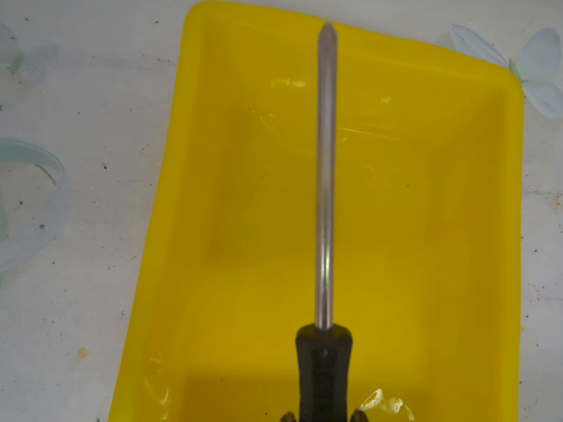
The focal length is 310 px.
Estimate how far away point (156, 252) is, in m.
0.138
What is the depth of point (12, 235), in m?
0.200
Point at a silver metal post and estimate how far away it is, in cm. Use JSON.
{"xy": [327, 205], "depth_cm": 9.1}
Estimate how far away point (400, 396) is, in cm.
21.4
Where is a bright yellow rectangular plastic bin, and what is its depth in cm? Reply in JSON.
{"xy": [430, 106], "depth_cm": 19.1}
